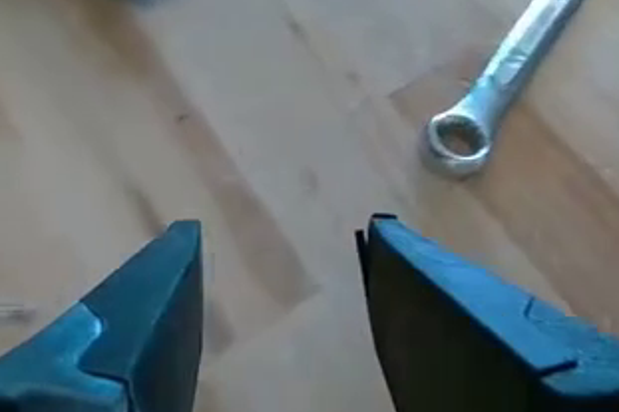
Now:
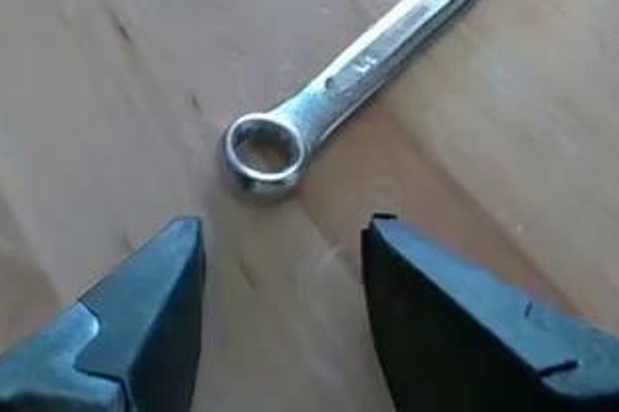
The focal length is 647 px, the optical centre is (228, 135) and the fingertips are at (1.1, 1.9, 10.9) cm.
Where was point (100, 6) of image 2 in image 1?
[279, 9]
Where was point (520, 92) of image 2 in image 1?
out of view
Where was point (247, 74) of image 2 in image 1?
[395, 58]
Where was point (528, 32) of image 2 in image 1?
out of view
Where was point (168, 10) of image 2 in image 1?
[330, 10]
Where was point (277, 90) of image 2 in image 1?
[416, 70]
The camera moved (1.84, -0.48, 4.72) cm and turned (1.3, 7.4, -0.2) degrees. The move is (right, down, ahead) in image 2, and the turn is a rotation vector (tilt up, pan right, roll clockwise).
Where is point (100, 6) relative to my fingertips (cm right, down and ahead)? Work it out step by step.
Match in image 1: (279, 9)
Lens distortion: small
Without the rotation = (279, 9) rotated by (-1.3, -7.4, 0.2) degrees = (196, 24)
Parallax in x = 196 − 100 = 96 px
Pixels from centre = 196 − 228 = -32 px
Depth = (focal length × move right − pixels from centre × move ahead) / parallax = (647 × 1.84 − (-32) × 4.72) / 96 = (1190.48 − (-151.04)) / 96 = 1341.52 / 96 = 14.0 cm
Right of the camera = (x − centre x) × depth / focal length = (100 − 228) × 14.0 / 647 = -2.8 cm
Down from the camera = (y − centre y) × depth / focal length = (6 − 135) × 14.0 / 647 = -2.8 cm
Offset = (right, down, depth) − fingertips = (-2.8, -2.8, 14.0) − (1.1, 1.9, 10.9) = (-3.9, -4.7, 3.1) cm
Between the fingers? no
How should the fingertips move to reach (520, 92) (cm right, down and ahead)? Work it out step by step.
Match in image 1: out of view, so can't triangulate
Depth ≈ 13.7 cm
Right of the camera = (x − centre x) × depth / focal length = (520 − 228) × 13.7 / 647 = 6.2 cm
Down from the camera = (y − centre y) × depth / focal length = (92 − 135) × 13.7 / 647 = -0.9 cm
Offset = (right, down, depth) − fingertips = (6.2, -0.9, 13.7) − (1.1, 1.9, 10.9) = (5.1, -2.8, 2.8) cm
Between the fingers? no
